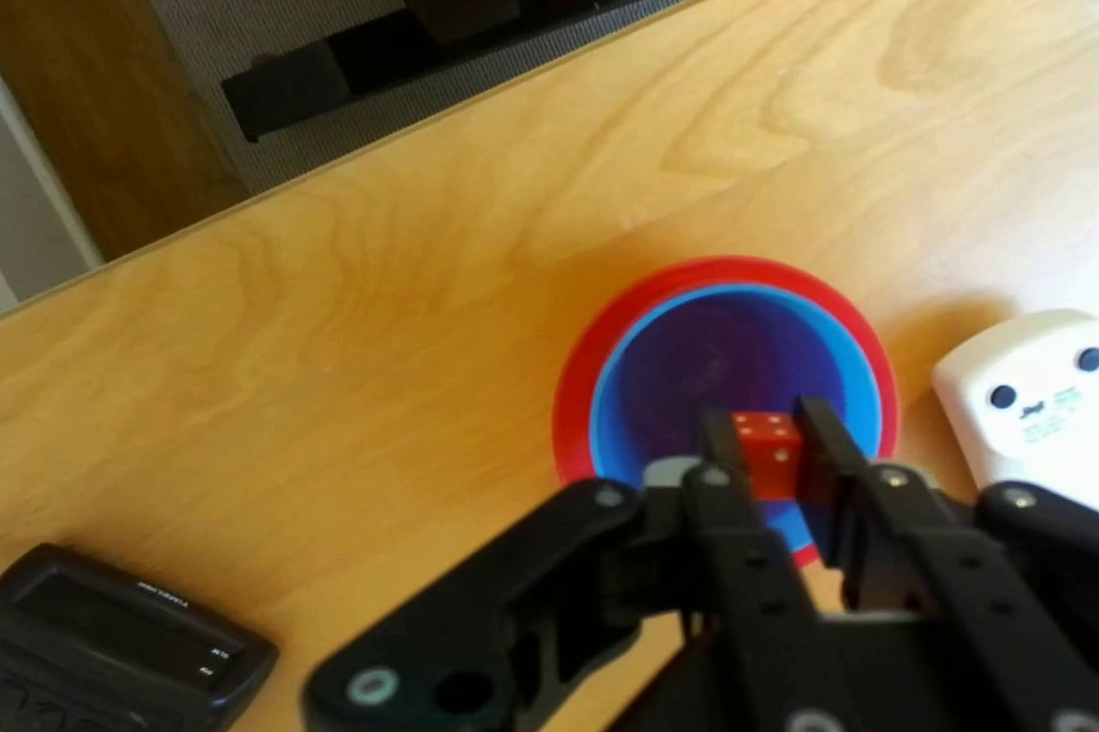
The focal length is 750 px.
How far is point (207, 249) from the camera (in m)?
0.28
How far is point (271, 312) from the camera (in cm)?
28.7
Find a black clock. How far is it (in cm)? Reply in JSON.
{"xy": [124, 647], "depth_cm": 27.6}
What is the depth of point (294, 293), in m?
0.29
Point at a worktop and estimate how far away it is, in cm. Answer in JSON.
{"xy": [424, 305], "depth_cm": 28.9}
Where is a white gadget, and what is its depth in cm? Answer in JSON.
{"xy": [1034, 412], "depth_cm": 26.5}
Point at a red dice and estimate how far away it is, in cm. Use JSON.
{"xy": [770, 451], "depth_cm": 15.9}
